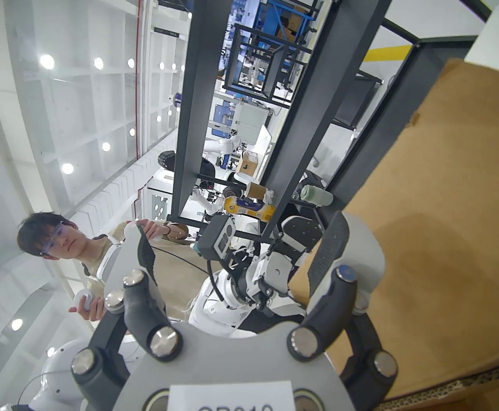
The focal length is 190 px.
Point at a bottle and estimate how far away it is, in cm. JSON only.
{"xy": [234, 204], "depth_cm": 64.3}
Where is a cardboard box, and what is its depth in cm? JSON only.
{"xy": [248, 163], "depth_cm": 162.5}
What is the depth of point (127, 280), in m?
0.076
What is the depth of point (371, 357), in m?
0.063
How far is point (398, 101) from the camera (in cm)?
65.4
